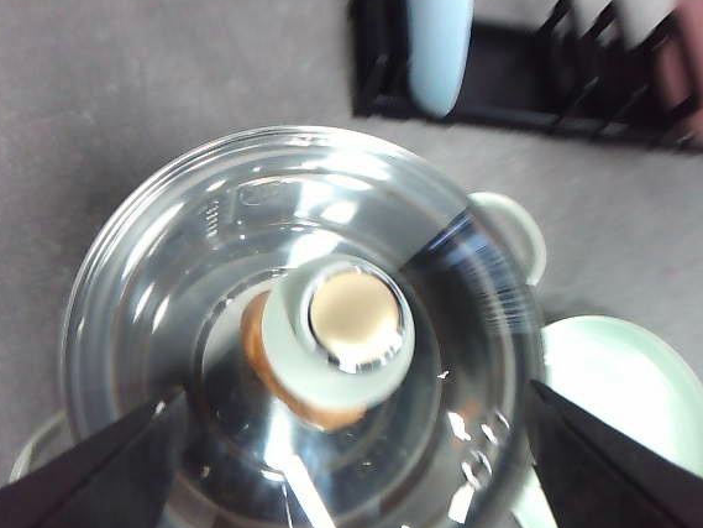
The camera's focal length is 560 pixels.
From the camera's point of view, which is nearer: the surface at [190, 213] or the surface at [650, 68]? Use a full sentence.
Comparing how far the surface at [190, 213] and the surface at [650, 68] are from the camera, the nearer is the surface at [190, 213].
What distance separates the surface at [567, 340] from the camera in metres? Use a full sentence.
Seen from the camera, the surface at [567, 340] lies at a depth of 0.467 m.
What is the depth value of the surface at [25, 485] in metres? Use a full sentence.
The distance between the camera and the surface at [25, 485] comes out to 0.085 m.
